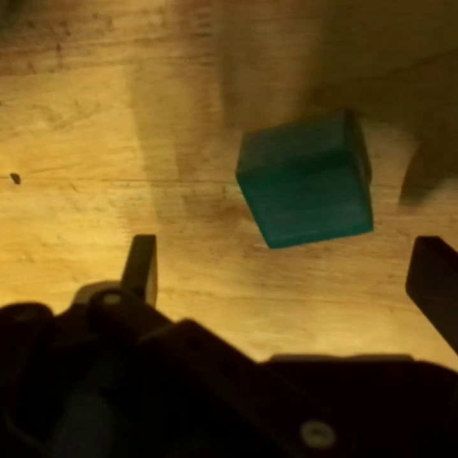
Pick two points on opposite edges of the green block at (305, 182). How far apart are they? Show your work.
Real size ≈ 4.3 cm
Edge pixels: (292, 123), (318, 240)
Size in pixels = sqrt((318 - 292)^2 + (240 - 123)^2) = 120 px
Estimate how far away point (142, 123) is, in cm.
18.4
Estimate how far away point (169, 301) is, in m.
0.256
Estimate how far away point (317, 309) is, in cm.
23.7
